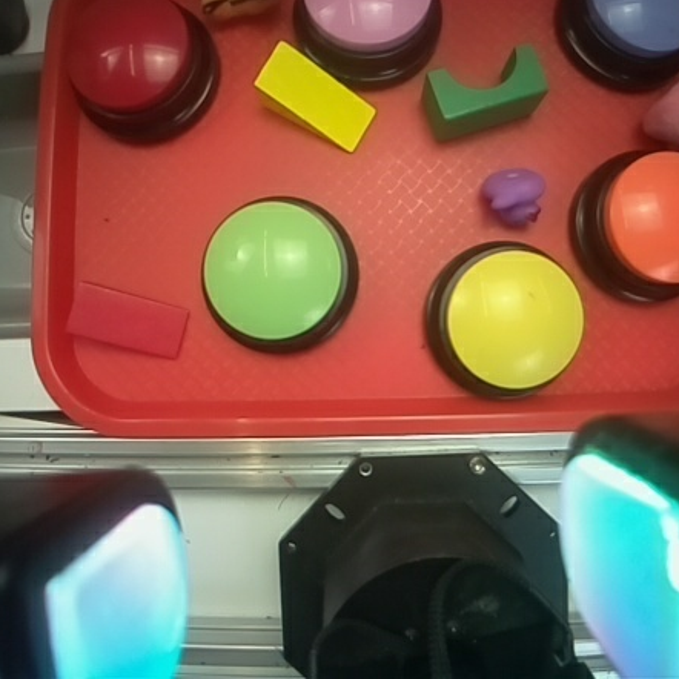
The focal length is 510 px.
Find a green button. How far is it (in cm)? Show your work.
Location: (277, 269)
Endpoints: (270, 350), (287, 199)
Size in pixels = sqrt((287 - 270)**2 + (350 - 199)**2) = 152 px
True size ~ 8.0 cm
Distance = focal length * true size / size in pixels = 510 * 8.0 / 152 = 26.8 cm
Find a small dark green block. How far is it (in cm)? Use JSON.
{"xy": [486, 97], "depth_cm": 26.4}
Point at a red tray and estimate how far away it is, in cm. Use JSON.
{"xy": [374, 395], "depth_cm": 28.8}
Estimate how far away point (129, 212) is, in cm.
29.2
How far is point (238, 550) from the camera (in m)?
0.286
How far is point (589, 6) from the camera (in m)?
0.272
